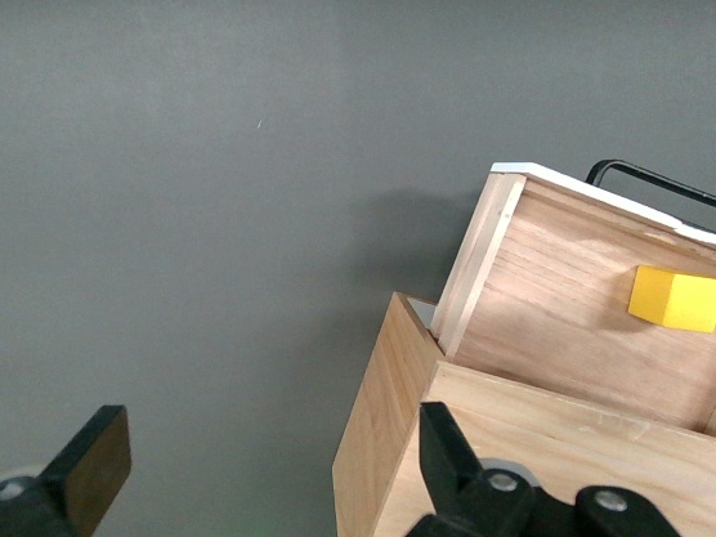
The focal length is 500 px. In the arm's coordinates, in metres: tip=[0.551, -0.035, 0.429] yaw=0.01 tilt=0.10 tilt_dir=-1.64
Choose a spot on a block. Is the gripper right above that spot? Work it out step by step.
Block: at (668, 299)
Going straight down, the gripper lands at: (301, 232)
Error right in the image: about 0.332 m
Error up in the image: about -0.043 m
Image right, in the arm's axes = (cos(yaw), sin(yaw)) = (cos(0.01), sin(0.01)) = (1.000, 0.010)
Image up, in the arm's axes = (-sin(yaw), cos(yaw)) = (-0.010, 1.000)
Move = error right * image right + error up * image up = 0.332 * (1.000, 0.010) + (-0.043) * (-0.010, 1.000) = (0.332, -0.040) m
Goal = tip + move = (0.551, -0.035) + (0.332, -0.040) = (0.883, -0.075) m
Distance to move = sqrt(0.332^2 + (-0.040)^2) = 0.334 m
Lined up (within 0.02 m)? 0.334 >= 0.02, so no
